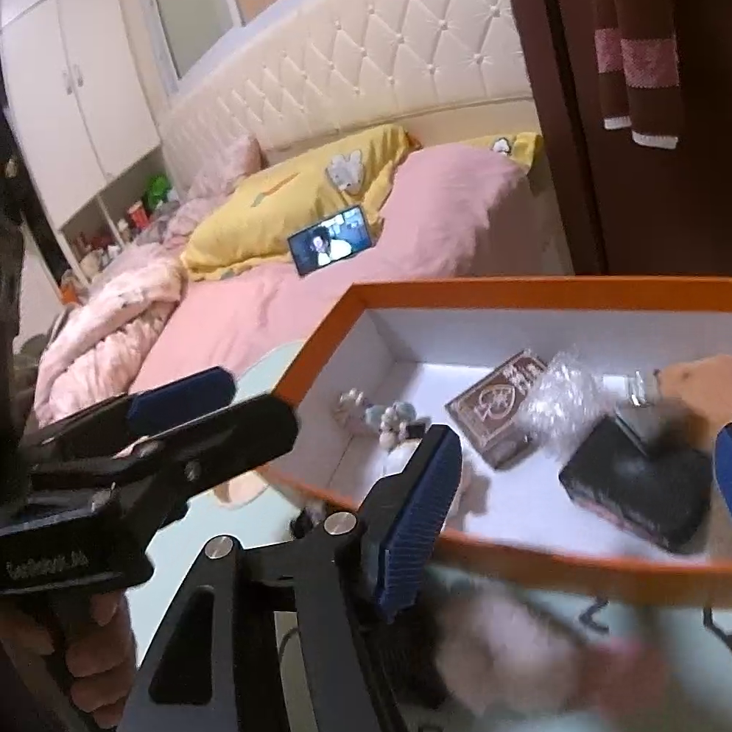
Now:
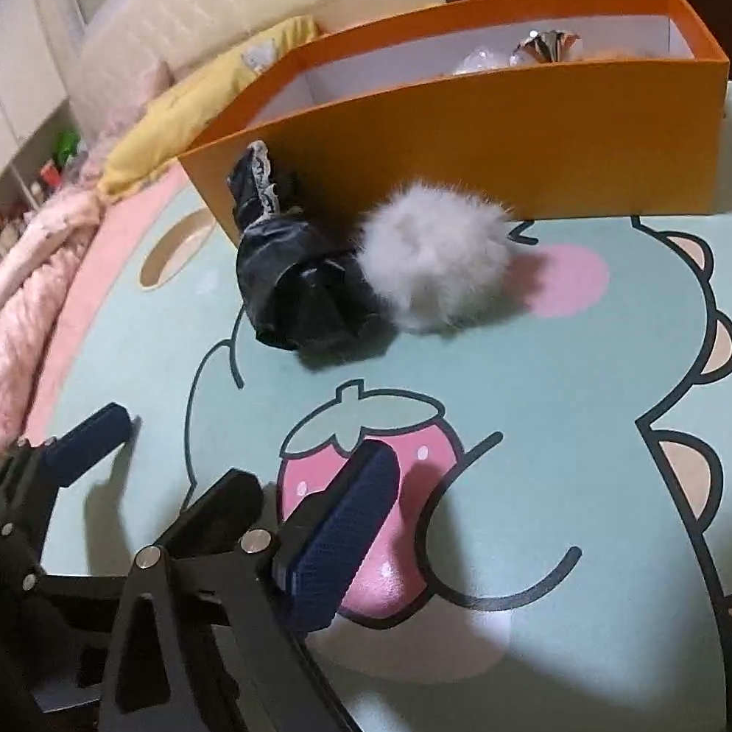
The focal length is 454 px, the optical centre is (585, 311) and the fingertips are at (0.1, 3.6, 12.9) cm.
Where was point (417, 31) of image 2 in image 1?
[498, 300]
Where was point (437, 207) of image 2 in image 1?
[510, 626]
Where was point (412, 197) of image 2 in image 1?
[487, 609]
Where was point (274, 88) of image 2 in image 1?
[340, 332]
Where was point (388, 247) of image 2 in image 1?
[461, 654]
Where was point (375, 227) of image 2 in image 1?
[449, 627]
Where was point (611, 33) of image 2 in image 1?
[720, 334]
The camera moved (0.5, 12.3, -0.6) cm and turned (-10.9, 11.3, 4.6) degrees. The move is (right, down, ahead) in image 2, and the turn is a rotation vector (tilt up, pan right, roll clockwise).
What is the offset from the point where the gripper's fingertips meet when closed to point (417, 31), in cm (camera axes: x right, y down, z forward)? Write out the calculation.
Same point in image 1: (498, 300)
Lens distortion: too large to triangulate
Depth by eye ≈ 21.8 cm
Right of the camera ≈ -9.9 cm
Down from the camera ≈ -16.6 cm
Offset = (right, down, depth) − fingertips = (-9.9, -16.6, 21.8) − (0.1, 3.6, 12.9) = (-10.0, -20.2, 8.9) cm
Between the fingers? no
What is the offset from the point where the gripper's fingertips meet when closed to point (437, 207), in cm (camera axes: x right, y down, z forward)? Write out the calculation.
Same point in image 1: (510, 626)
Lens distortion: too large to triangulate
Depth by eye ≈ 14.5 cm
Right of the camera ≈ -5.0 cm
Down from the camera ≈ -3.5 cm
Offset = (right, down, depth) − fingertips = (-5.0, -3.5, 14.5) − (0.1, 3.6, 12.9) = (-5.1, -7.1, 1.6) cm
Between the fingers? no
